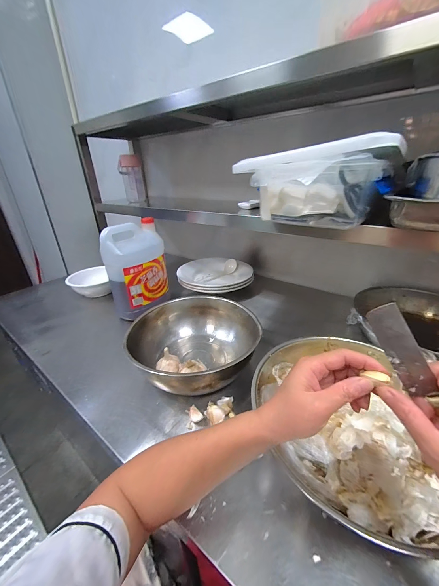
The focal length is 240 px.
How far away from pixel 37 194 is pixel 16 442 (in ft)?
4.866

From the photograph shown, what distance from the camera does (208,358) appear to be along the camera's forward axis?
59.0 cm

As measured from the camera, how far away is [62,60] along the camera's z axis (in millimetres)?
1345

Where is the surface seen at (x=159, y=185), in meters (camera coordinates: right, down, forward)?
(-0.329, -0.596, 1.312)

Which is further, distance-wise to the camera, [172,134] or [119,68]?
[119,68]

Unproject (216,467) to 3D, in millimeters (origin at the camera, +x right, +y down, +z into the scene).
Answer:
(-3, 204, 278)

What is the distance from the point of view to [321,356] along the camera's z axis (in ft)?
0.842

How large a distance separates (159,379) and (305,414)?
1.092 ft

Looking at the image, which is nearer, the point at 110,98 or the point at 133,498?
the point at 133,498

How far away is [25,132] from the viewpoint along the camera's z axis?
54.68 inches

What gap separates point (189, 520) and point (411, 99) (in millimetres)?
1083

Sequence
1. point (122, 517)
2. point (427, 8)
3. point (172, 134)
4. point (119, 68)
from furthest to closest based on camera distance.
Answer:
point (119, 68), point (172, 134), point (427, 8), point (122, 517)

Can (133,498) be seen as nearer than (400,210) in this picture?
Yes

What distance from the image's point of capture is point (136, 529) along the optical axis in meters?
0.262

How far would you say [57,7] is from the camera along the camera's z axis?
1218 mm

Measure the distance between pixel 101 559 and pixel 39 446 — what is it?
1.520 meters

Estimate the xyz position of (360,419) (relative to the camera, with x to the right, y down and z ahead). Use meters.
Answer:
(0.221, 0.199, 0.372)

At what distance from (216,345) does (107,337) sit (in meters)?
0.313

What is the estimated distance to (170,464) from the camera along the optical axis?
27.8 cm

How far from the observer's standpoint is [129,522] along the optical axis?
0.262m

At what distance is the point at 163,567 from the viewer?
0.628 meters

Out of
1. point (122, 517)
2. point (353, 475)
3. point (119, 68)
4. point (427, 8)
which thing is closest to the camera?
point (122, 517)

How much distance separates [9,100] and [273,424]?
2.076 m
